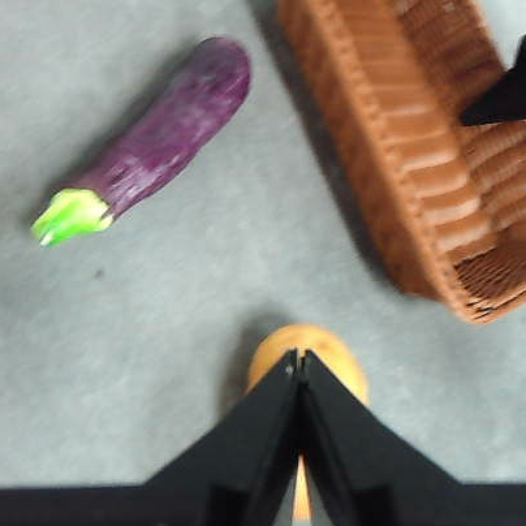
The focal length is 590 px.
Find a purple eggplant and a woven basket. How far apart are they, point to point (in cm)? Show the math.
Purple eggplant: pixel (208, 87), depth: about 31.7 cm
Woven basket: pixel (469, 214), depth: about 46.8 cm
Gap in the image plane: about 19.2 cm
Depth gap = 46.8 - 31.7 = 15.1 cm
Distance = sqrt(gap in the image plane^2 + depth gap^2) = sqrt(19.2^2 + 15.1^2) = 24.4 cm
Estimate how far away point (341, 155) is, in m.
0.415
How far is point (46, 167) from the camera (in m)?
0.286
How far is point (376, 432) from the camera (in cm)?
9.2
